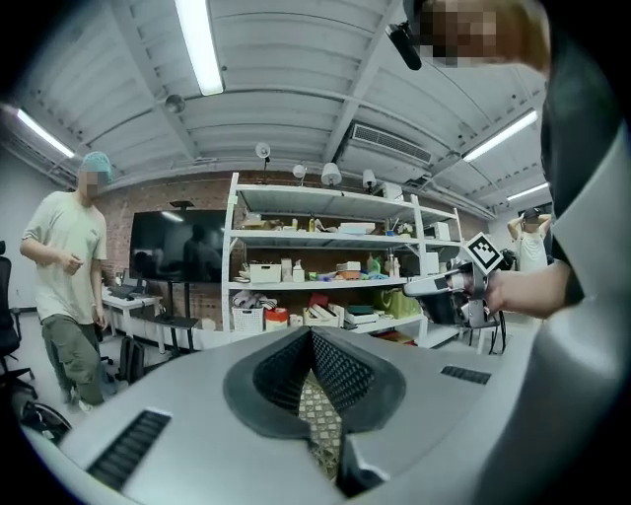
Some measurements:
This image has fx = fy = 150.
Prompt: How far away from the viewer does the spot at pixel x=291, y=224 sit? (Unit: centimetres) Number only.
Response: 185

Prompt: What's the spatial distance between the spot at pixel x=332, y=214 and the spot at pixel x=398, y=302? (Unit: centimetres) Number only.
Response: 132

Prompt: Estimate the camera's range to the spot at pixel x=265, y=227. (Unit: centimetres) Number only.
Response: 133

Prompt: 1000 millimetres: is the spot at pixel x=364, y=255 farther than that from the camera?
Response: yes

